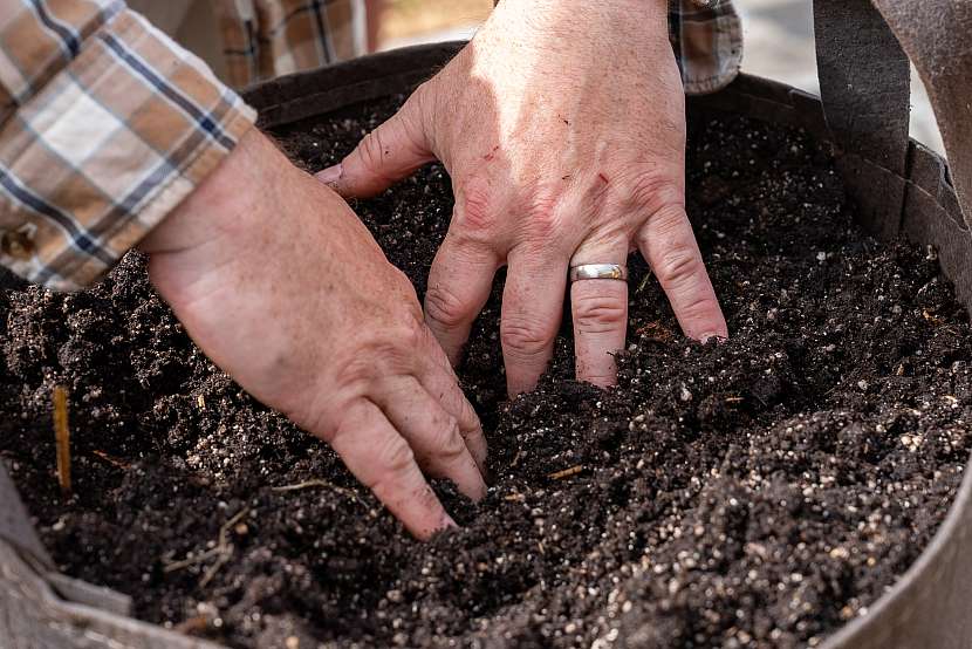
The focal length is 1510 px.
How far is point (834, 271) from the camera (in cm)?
65.7
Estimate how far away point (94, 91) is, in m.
0.51
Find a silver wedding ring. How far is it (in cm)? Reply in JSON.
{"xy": [599, 272], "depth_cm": 61.8}
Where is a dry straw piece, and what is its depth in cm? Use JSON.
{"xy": [62, 439], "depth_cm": 52.8}
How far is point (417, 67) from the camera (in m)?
0.74
